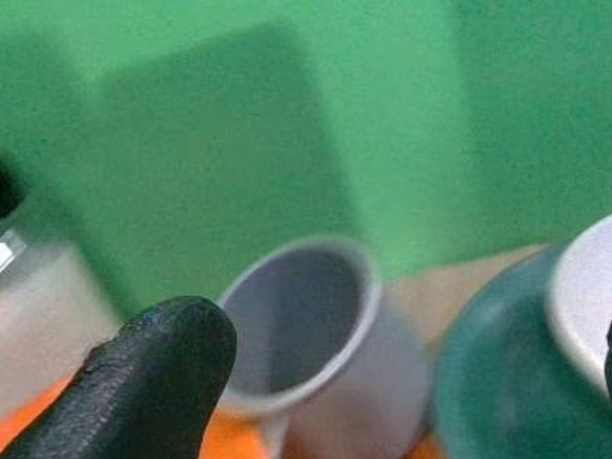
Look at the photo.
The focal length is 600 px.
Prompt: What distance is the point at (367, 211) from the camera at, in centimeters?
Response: Approximately 37.1 centimeters

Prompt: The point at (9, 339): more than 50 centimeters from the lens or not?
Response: No

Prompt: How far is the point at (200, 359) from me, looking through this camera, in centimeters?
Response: Approximately 8.9 centimeters

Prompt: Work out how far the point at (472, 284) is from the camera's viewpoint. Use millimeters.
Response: Approximately 362 millimeters

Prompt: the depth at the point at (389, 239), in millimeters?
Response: Approximately 379 millimeters

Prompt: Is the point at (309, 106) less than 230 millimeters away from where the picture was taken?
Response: No

